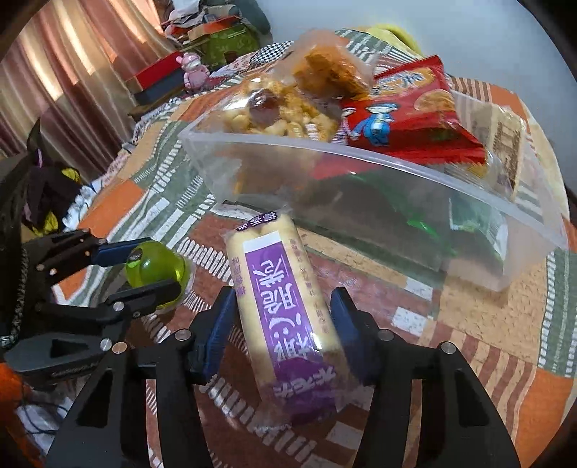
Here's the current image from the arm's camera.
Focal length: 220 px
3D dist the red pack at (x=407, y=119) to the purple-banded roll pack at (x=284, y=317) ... 0.109 metres
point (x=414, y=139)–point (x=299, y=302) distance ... 0.093 metres
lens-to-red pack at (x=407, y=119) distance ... 0.081 metres
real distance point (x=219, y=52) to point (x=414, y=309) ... 1.622 metres
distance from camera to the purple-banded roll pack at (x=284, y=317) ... 0.096 metres
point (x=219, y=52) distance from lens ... 1.020 metres
